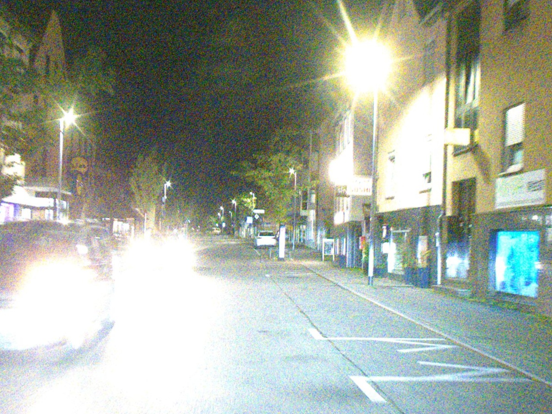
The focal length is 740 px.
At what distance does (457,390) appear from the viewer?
7.47m

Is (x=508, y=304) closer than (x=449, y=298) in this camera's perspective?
Yes

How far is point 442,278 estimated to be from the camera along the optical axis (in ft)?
67.0

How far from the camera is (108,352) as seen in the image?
948cm

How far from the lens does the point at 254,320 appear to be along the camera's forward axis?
13330 mm

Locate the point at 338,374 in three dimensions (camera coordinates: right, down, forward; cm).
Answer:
(70, 177, 823)

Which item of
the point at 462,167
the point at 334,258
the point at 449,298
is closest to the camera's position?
the point at 449,298

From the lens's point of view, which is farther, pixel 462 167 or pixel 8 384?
pixel 462 167

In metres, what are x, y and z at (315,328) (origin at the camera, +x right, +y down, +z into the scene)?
(0.64, 1.91, 12.12)

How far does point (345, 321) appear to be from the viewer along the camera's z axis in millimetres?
13194

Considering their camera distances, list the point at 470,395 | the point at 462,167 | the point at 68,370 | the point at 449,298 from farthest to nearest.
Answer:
the point at 462,167 → the point at 449,298 → the point at 68,370 → the point at 470,395

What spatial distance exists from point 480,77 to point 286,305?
7288mm

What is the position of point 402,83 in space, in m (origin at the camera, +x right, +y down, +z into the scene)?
(4.25, -3.95, 25.19)

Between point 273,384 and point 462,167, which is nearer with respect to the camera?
point 273,384

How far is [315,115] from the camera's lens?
5655cm

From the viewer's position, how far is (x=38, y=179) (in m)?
39.6

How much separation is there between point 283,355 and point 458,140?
435 inches

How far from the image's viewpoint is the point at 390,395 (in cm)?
719

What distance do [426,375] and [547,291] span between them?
23.3 ft

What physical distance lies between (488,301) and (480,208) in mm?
2272

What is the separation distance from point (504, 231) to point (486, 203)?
1.05 meters

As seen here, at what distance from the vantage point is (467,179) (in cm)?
1921

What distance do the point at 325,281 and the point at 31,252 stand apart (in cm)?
1422
